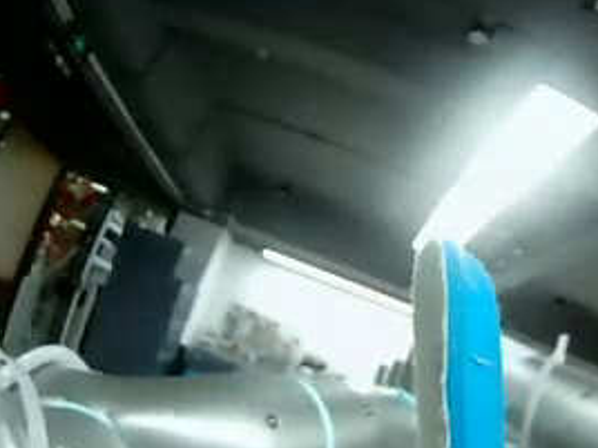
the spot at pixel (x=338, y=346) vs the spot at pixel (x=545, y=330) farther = spot at pixel (x=338, y=346)
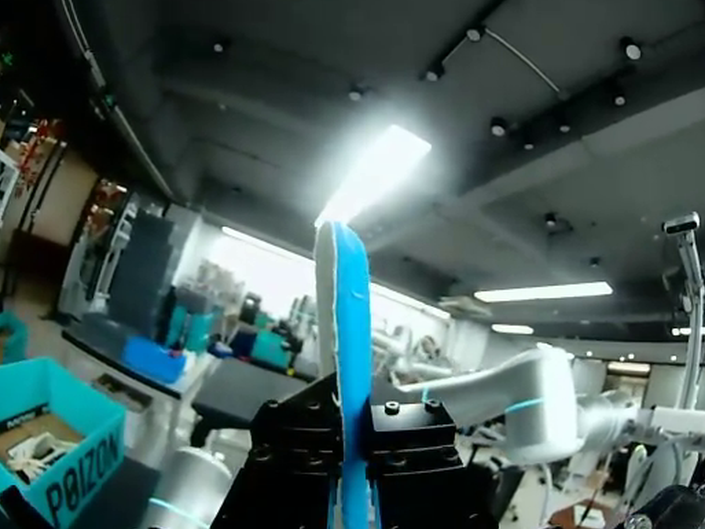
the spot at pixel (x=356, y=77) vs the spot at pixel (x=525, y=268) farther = spot at pixel (x=525, y=268)
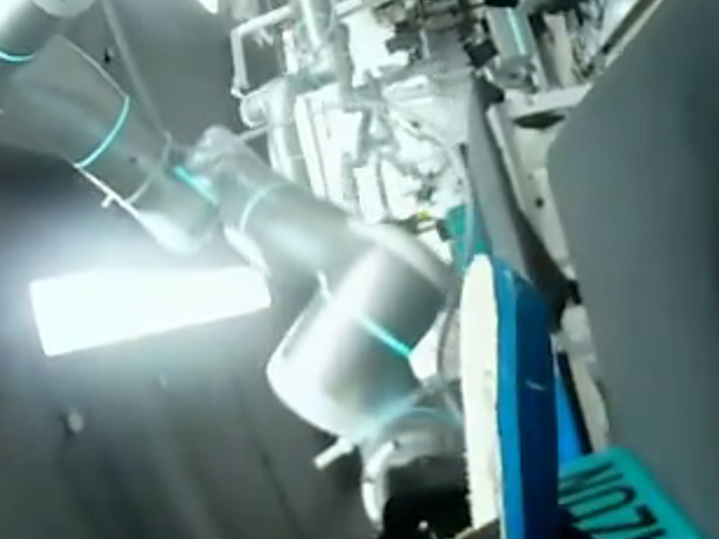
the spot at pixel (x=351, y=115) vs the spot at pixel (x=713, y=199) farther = spot at pixel (x=351, y=115)
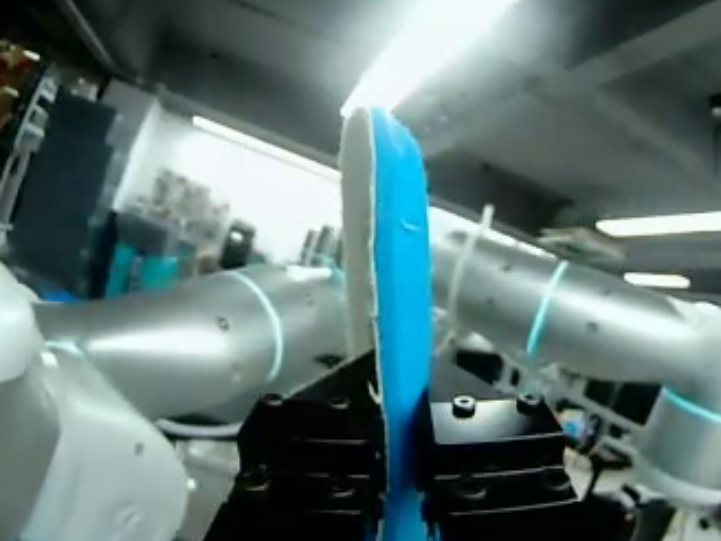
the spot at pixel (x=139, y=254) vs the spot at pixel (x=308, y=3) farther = spot at pixel (x=308, y=3)
